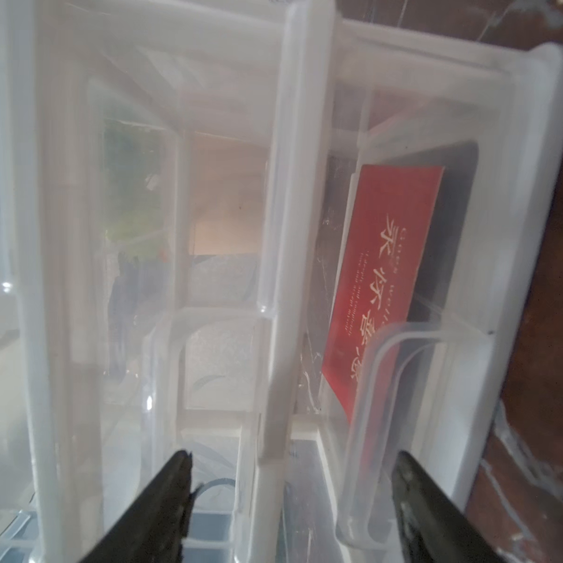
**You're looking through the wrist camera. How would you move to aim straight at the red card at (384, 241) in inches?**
right: 1.8 in, up: 1.5 in

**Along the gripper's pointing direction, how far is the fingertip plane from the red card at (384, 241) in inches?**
3.2 in

